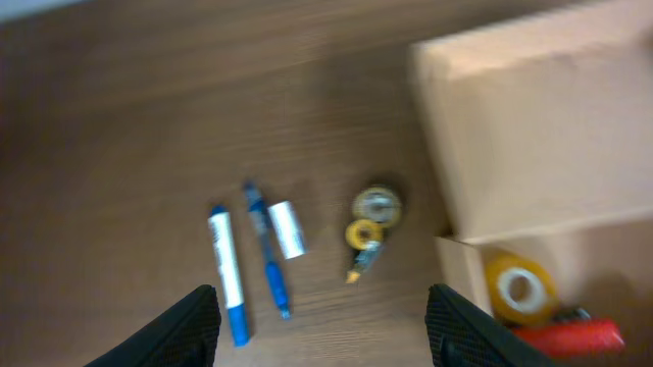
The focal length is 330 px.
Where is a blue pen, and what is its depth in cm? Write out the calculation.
Pixel: (259, 214)
Edge pixels: (250, 182), (287, 318)
Span in the image = sqrt((287 - 250)^2 + (318 - 182)^2) = 141 px
Real span ≈ 14.3 cm
Distance = focal length * real span / span in the image = 330 * 14.3 / 141 = 33.5 cm
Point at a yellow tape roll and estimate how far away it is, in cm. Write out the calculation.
Pixel: (520, 281)
Edge pixels: (513, 255), (530, 324)
Span in the image = sqrt((530 - 513)^2 + (324 - 255)^2) = 71 px
Real span ≈ 5.9 cm
Distance = focal length * real span / span in the image = 330 * 5.9 / 71 = 27.4 cm
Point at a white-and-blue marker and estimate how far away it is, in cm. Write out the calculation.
Pixel: (218, 219)
Edge pixels: (216, 206), (241, 346)
Span in the image = sqrt((241 - 216)^2 + (346 - 206)^2) = 142 px
Real span ≈ 14.1 cm
Distance = focal length * real span / span in the image = 330 * 14.1 / 142 = 32.8 cm
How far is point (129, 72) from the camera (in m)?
0.39
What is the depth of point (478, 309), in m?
0.08
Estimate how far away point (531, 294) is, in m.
0.30
